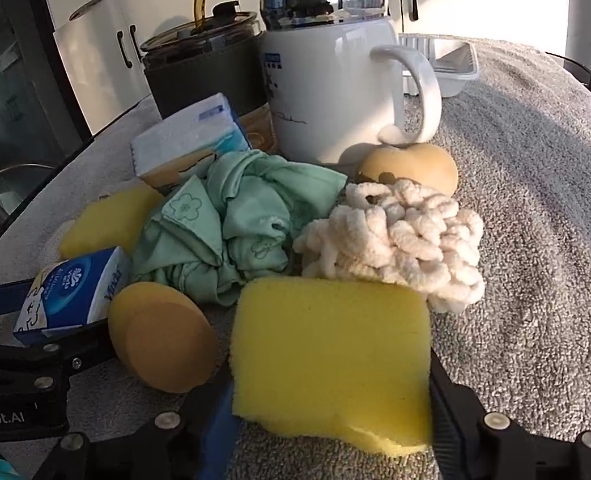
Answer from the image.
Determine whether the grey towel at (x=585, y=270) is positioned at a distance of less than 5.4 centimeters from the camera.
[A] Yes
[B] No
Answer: B
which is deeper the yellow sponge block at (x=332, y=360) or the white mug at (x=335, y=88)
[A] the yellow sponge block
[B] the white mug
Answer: B
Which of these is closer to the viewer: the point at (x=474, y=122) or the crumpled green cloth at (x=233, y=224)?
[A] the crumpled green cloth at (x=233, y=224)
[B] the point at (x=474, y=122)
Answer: A
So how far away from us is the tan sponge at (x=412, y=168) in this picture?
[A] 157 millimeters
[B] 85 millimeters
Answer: A
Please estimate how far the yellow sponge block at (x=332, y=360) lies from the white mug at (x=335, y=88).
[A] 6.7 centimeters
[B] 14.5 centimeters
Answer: B
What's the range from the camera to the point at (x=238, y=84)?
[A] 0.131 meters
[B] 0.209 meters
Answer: B
